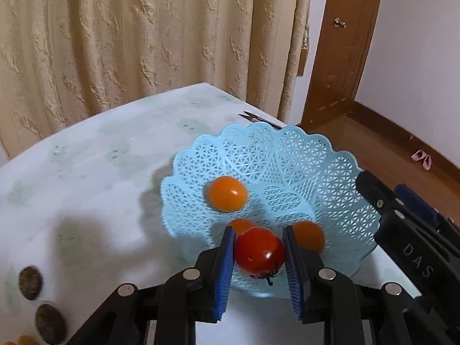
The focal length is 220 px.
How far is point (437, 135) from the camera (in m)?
1.636
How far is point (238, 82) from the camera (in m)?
0.805
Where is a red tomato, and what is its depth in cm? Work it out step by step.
Position in the image: (258, 250)
Opposite edges: (245, 272), (273, 232)
Size in pixels = √((273 − 245)² + (272 − 232)²) = 49 px
Real size ≈ 2.5 cm
Depth = focal length × real size ÷ size in pixels = 220 × 2.5 ÷ 49 = 11.2 cm
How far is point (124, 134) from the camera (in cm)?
33.0
